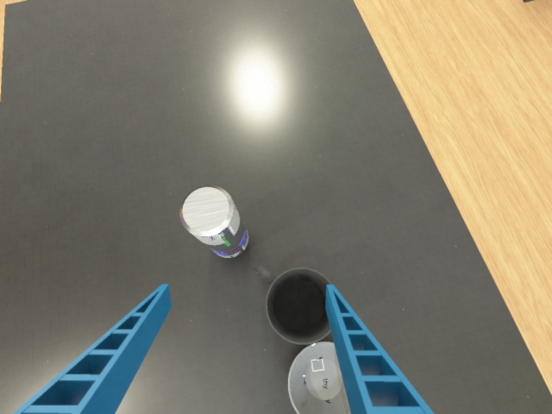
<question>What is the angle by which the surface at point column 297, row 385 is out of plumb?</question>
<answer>About 38 deg.</answer>
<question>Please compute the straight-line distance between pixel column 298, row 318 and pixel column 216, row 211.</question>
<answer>About 0.184m.</answer>
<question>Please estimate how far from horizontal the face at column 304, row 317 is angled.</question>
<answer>About 0 deg.</answer>
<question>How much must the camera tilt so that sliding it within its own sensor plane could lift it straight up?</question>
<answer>About 71 deg.</answer>
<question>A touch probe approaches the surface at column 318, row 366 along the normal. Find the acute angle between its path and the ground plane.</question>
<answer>About 90 deg.</answer>
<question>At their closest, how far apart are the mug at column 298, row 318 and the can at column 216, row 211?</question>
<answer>About 0.033m.</answer>
